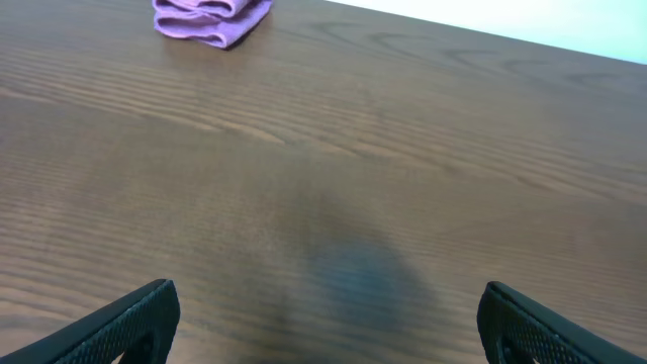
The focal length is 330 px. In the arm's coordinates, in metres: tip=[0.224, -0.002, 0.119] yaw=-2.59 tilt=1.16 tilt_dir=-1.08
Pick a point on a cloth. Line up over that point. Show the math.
Cloth: pixel (210, 18)
Where the gripper would land: below the picture
Offset right in the picture ≈ -0.127 m
Offset up in the picture ≈ 0.365 m
Picture right, in the arm's axes = (cos(yaw), sin(yaw)) = (cos(-2.59), sin(-2.59)) = (-0.852, -0.524)
Picture up, in the arm's axes = (-sin(yaw), cos(yaw)) = (0.524, -0.852)
Move = offset right * picture right + offset up * picture up = -0.127 * (-0.852, -0.524) + 0.365 * (0.524, -0.852) = (0.299, -0.244) m
Goal = tip + move = (0.224, -0.002) + (0.299, -0.244) = (0.523, -0.246) m
Length of the move = sqrt(0.299^2 + (-0.244)^2) = 0.386 m
Lined up to begin with (within 0.02 m)? 0.386 >= 0.02, so no
